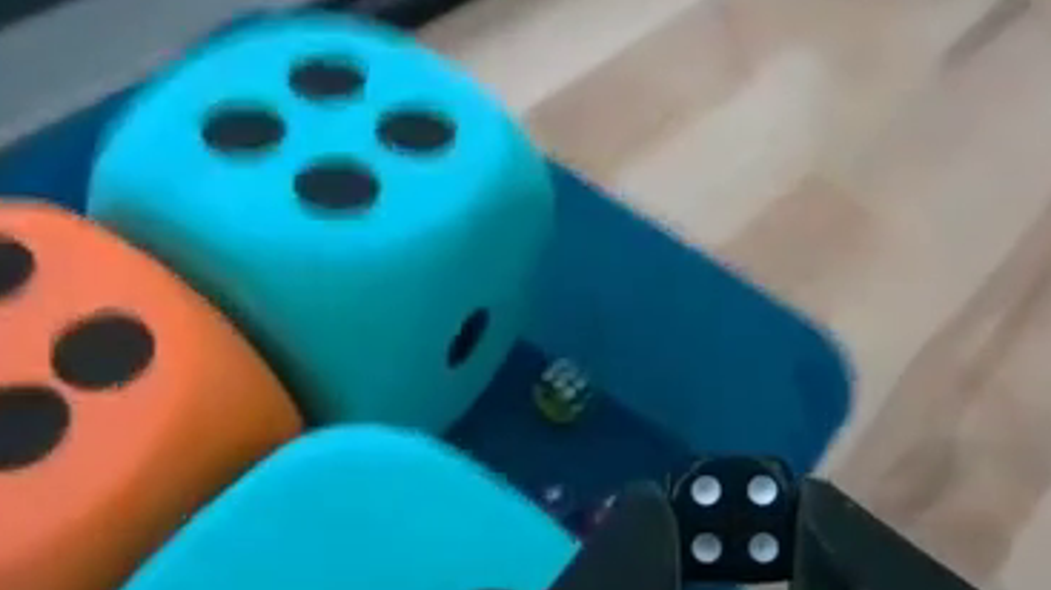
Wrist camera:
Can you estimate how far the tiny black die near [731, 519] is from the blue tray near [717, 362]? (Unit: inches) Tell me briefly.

About 5.7 in apart.

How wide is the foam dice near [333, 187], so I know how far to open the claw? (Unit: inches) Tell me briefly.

I'd estimate 3.9 in.

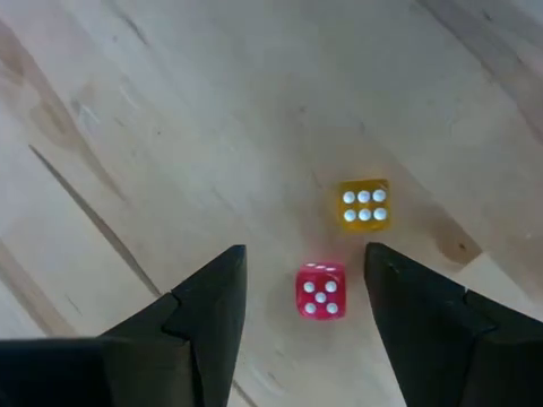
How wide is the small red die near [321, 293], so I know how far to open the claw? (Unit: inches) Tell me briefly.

I'd estimate 0.5 in.

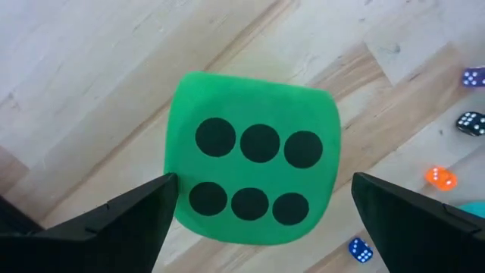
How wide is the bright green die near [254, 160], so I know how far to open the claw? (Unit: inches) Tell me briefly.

I'd estimate 2.9 in.

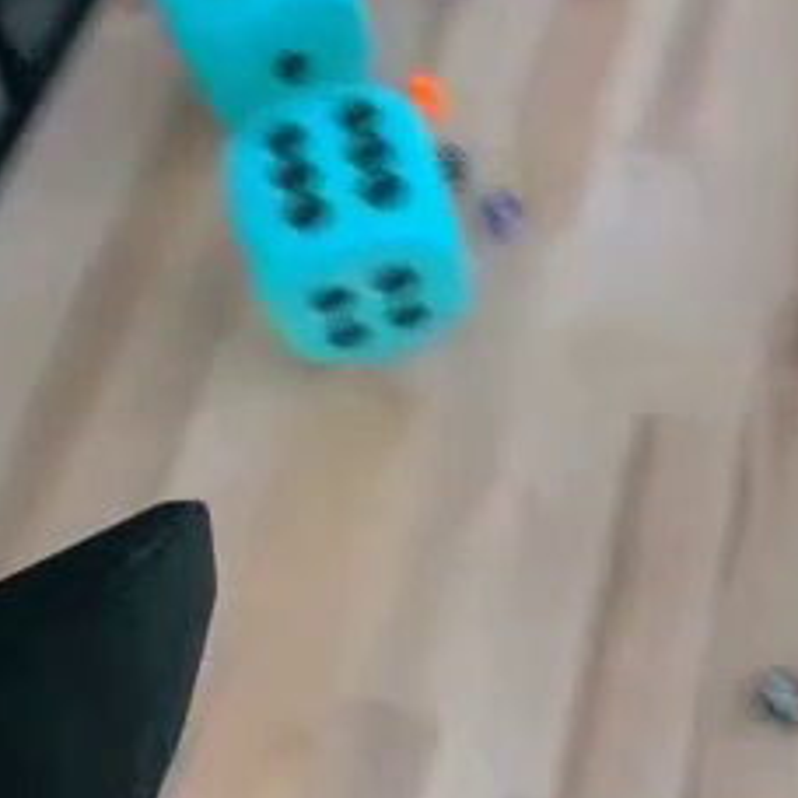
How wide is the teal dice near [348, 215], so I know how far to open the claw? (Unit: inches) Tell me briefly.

I'd estimate 3.1 in.

